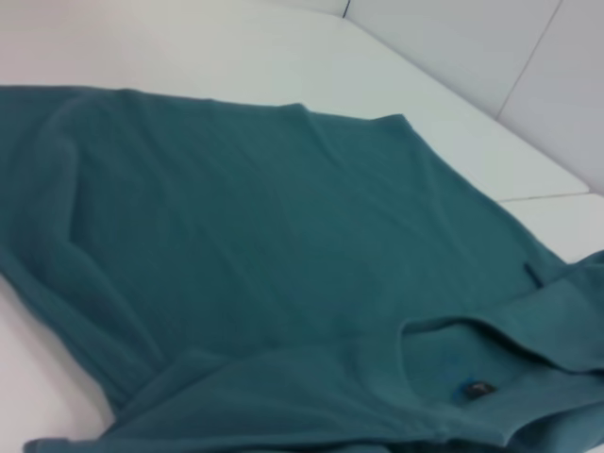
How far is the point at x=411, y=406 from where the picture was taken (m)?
~0.313 metres.
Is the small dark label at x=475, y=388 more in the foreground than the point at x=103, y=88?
Yes.
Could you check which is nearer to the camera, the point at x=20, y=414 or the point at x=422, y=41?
The point at x=20, y=414.
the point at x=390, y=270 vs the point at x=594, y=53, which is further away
The point at x=594, y=53.
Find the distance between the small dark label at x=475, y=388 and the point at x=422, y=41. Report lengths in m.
~0.778 metres.
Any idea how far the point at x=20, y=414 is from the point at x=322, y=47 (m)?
~0.753 metres.
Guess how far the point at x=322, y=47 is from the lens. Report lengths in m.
~0.889 metres.
